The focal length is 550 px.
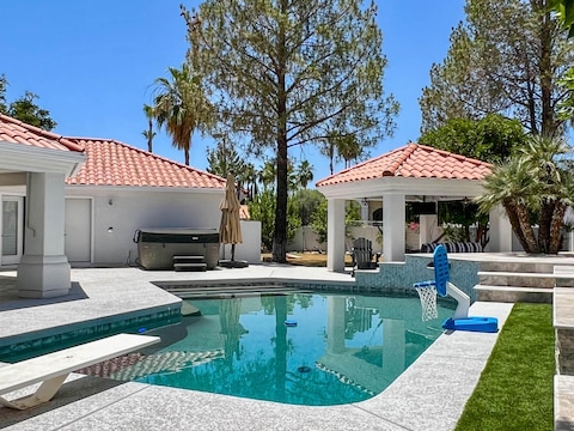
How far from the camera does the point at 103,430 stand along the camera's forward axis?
4.72 meters

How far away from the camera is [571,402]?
14.2 feet

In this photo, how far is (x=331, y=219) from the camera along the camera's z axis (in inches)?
859

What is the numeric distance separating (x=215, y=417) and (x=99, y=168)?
2066 centimetres

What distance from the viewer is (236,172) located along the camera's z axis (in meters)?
57.6

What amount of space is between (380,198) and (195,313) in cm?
999

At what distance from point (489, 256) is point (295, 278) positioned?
6125 millimetres

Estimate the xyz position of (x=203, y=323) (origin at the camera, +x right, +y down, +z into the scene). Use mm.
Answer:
(-1845, 2402, 12184)

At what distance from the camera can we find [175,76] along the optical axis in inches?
1616

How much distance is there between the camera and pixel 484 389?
234 inches

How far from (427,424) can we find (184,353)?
537 cm

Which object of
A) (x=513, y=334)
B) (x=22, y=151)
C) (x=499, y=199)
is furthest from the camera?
(x=499, y=199)

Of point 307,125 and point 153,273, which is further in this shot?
point 307,125

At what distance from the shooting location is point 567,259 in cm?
1562

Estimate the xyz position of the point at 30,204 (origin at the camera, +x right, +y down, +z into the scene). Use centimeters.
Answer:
(-583, -26, 1245)

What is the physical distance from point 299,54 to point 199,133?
632cm

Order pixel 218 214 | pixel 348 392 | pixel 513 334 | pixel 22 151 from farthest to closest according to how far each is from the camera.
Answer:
1. pixel 218 214
2. pixel 22 151
3. pixel 513 334
4. pixel 348 392

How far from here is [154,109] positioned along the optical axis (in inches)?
1650

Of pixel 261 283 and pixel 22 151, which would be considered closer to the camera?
pixel 22 151

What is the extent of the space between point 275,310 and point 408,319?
3.44 metres

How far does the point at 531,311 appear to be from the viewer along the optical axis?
11228 millimetres

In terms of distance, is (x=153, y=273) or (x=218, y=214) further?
(x=218, y=214)

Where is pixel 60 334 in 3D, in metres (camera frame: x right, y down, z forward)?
(-3.80, 1.99, 9.18)
